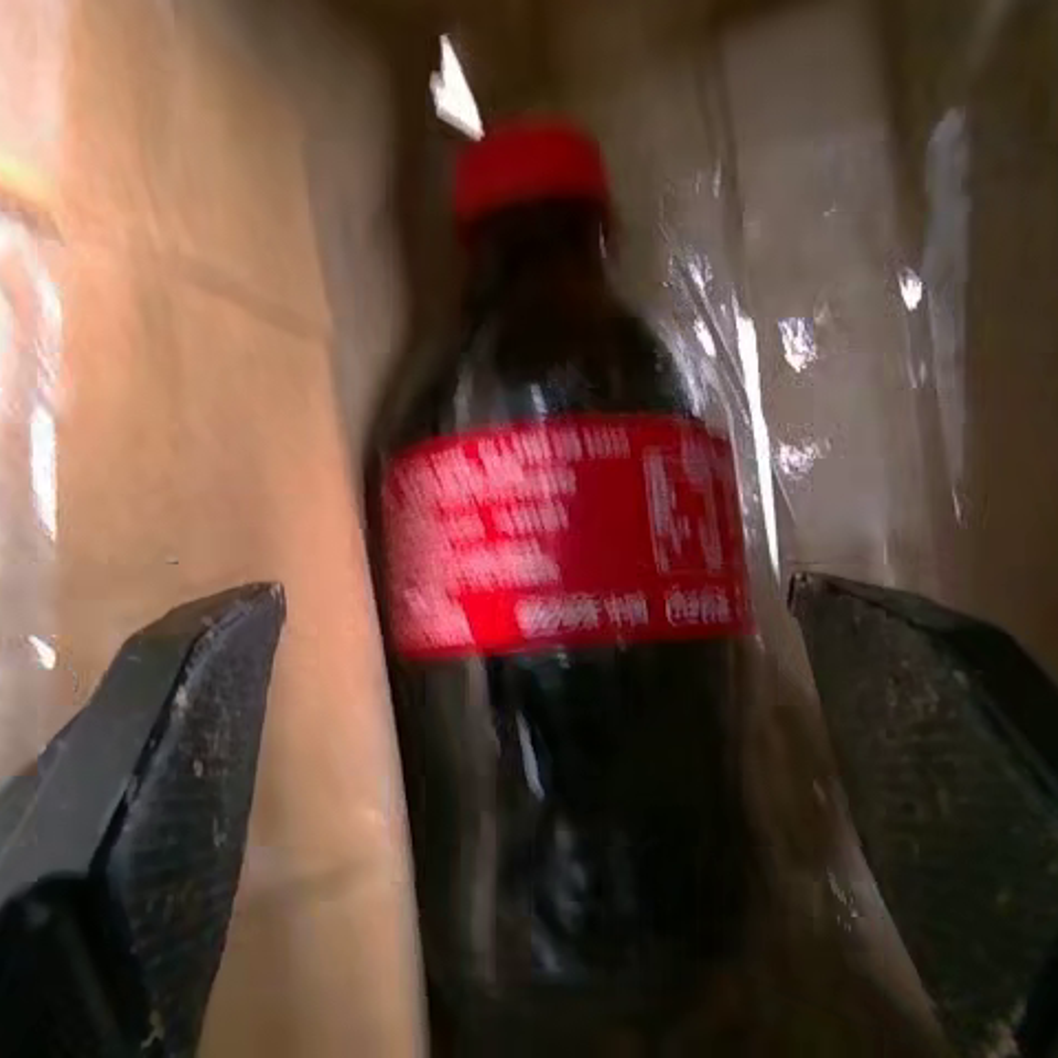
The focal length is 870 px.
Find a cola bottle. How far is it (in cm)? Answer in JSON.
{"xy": [556, 501], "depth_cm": 12.5}
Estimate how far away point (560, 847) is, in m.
0.12
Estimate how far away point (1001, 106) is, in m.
0.14
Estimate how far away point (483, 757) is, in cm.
12.6
